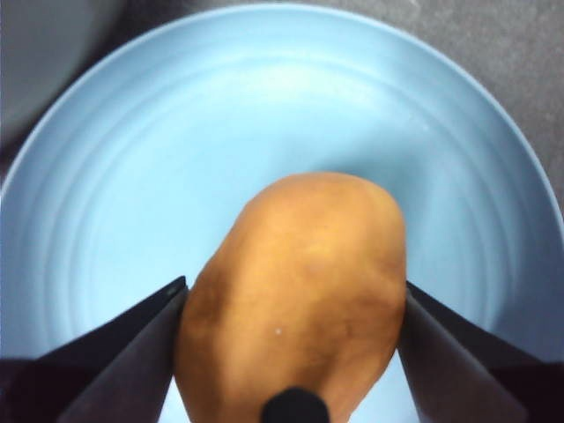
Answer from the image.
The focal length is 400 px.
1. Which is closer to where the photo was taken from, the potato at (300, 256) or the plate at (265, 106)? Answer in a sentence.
Looking at the potato at (300, 256) and the plate at (265, 106), what sits nearer the lens is the potato.
